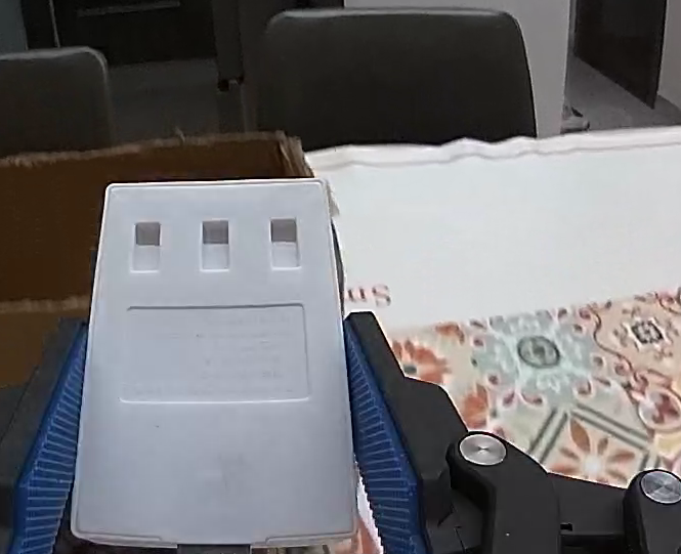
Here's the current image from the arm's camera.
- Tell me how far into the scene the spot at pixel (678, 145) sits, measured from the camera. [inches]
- 26.4 in
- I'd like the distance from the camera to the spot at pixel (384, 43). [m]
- 0.800 m
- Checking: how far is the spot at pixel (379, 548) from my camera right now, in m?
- 0.296 m
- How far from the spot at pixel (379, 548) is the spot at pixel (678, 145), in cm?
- 60.4 cm
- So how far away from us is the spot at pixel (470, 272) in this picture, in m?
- 0.487 m
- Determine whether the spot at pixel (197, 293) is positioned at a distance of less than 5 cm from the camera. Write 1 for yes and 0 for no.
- 0
